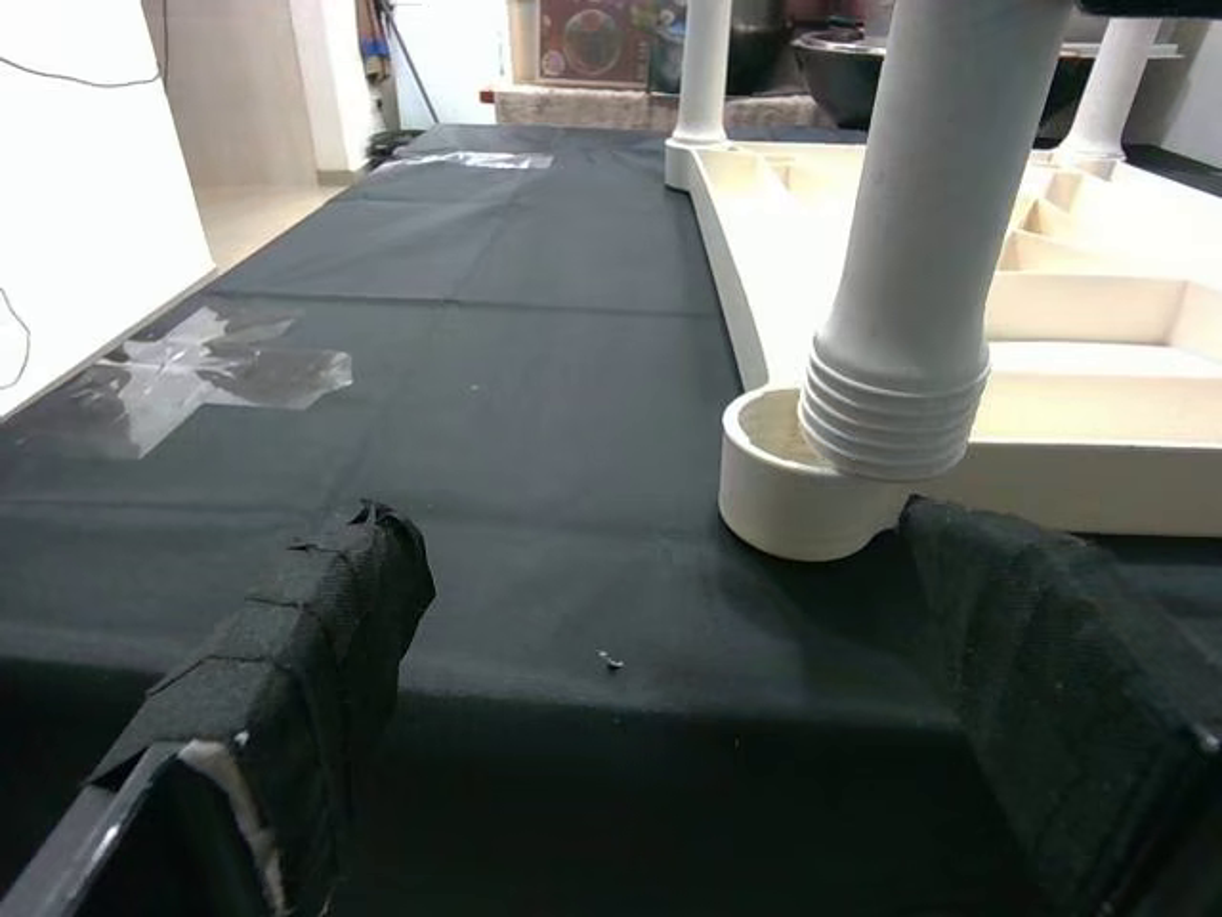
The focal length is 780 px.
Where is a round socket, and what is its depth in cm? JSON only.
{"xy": [802, 501], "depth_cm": 22.4}
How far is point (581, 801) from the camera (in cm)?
19.1
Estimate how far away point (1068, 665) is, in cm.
7.2
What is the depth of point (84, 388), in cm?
33.3
